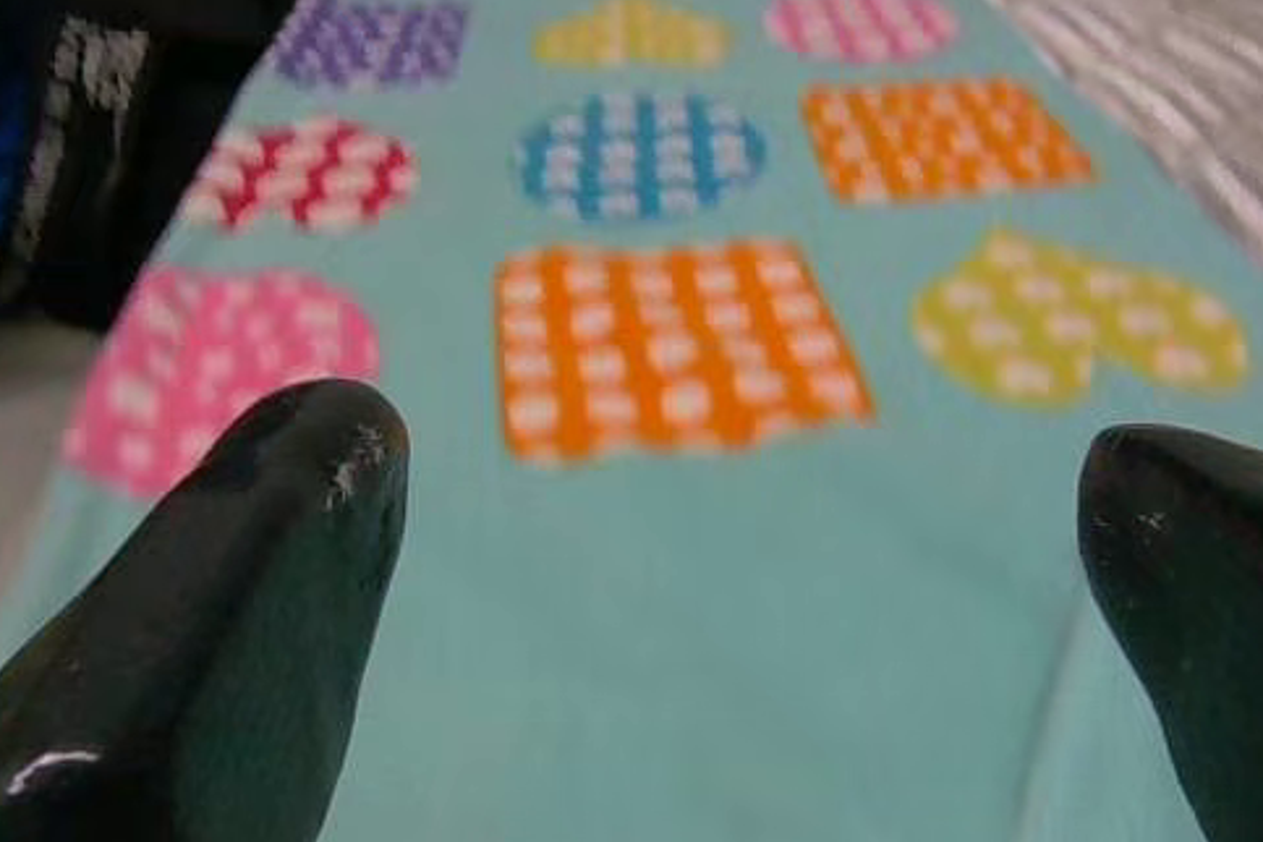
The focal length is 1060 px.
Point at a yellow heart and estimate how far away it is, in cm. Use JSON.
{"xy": [1018, 322], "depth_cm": 42.8}
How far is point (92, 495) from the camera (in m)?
0.35
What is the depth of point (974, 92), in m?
0.61
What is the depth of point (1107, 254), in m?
0.47
